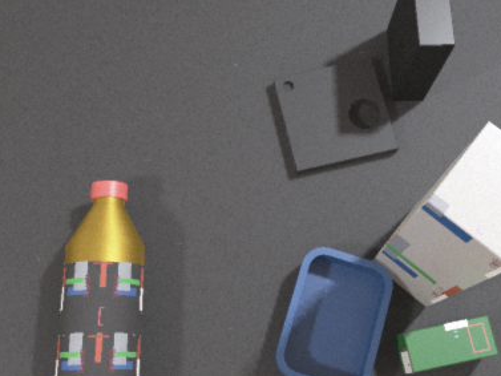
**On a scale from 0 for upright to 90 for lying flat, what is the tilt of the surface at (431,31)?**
90°

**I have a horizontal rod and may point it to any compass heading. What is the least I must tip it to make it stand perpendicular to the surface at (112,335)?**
62°

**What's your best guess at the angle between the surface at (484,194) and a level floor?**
0°

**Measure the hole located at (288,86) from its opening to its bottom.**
5mm

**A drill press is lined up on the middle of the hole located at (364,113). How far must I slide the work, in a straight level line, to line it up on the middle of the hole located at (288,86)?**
75mm

